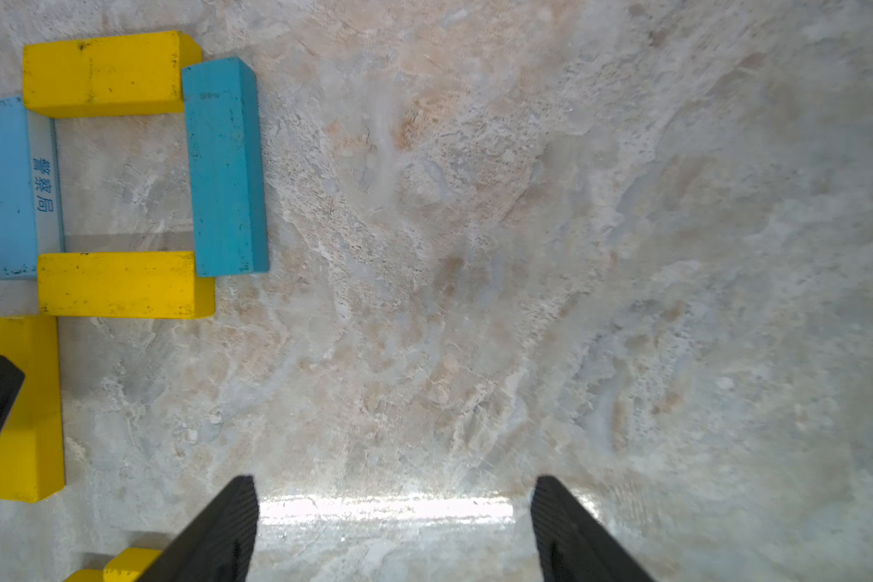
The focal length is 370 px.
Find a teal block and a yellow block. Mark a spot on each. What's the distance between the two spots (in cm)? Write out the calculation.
Teal block: at (219, 84), depth ≈ 16.4 cm
Yellow block: at (117, 75), depth ≈ 17.4 cm
Difference in the image plane ≈ 5.4 cm
Depth difference = 17.4 - 16.4 = 1.0 cm
Straight-line distance = sqrt(difference in the image plane^2 + depth difference^2) = sqrt(5.4^2 + 1.0^2) = 5.5 cm
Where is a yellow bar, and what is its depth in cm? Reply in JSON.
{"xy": [117, 284], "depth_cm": 17.7}
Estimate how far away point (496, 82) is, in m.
0.156
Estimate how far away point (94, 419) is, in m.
0.200
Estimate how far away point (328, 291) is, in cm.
17.3
